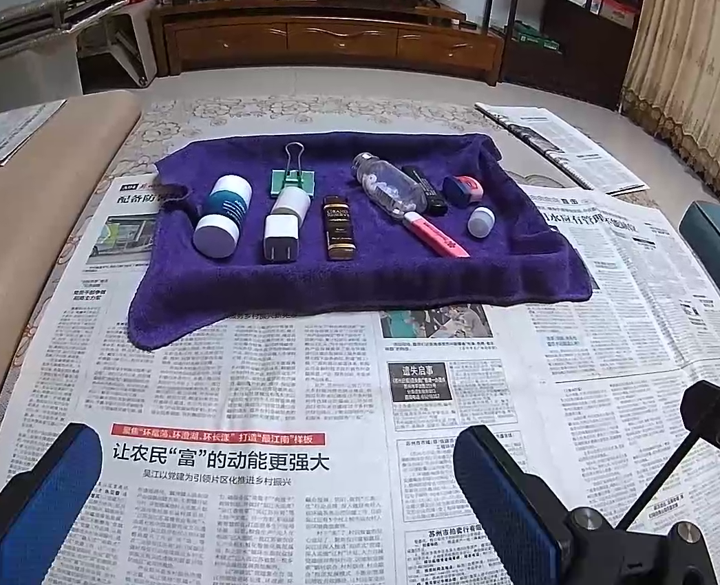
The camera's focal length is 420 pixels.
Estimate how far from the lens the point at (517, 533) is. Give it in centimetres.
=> Roughly 7.6 cm from the viewpoint.
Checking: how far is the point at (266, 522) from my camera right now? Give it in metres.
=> Looks like 0.201 m.
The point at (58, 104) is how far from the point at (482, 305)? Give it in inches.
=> Just about 23.9 in.
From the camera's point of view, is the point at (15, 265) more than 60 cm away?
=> No
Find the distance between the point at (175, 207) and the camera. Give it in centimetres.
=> Close to 31.5 cm.
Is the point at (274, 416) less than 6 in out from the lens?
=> No
